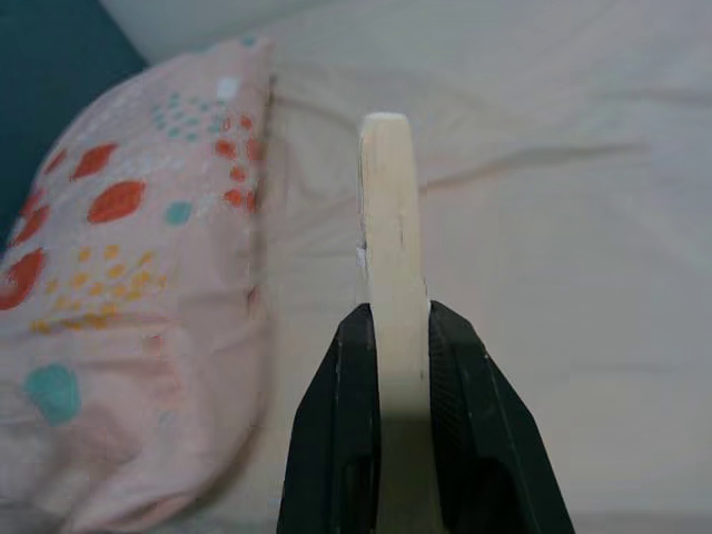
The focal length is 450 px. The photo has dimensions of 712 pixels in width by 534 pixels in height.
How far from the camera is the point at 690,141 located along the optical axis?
0.427m

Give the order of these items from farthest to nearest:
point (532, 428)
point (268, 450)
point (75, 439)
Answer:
point (268, 450)
point (75, 439)
point (532, 428)

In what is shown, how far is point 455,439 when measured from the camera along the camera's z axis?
7.1 cm

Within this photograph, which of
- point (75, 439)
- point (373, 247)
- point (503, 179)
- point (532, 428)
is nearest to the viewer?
point (532, 428)

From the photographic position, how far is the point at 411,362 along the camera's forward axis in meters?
0.086

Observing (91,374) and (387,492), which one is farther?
(91,374)

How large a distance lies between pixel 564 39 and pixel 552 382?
44.4 cm

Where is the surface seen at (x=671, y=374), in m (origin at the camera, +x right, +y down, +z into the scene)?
(0.229, 0.080, 0.329)

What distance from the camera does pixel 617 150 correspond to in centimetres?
45.0

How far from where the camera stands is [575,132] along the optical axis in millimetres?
478

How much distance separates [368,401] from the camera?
71 millimetres

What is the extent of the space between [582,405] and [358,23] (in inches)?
27.39

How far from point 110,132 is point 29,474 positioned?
1.235ft

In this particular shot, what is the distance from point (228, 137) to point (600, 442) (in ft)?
1.559

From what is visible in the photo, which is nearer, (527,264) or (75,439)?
(75,439)

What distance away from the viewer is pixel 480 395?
0.232 feet

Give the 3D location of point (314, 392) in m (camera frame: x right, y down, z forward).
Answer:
(-0.007, 0.021, 0.075)

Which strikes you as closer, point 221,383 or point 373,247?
point 373,247

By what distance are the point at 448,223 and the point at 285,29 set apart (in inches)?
23.19

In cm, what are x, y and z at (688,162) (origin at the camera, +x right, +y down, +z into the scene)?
(30.4, -9.2, 41.6)

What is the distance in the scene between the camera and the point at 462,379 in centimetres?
7.3

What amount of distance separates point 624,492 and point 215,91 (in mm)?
582

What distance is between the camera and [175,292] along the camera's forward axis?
0.384 metres
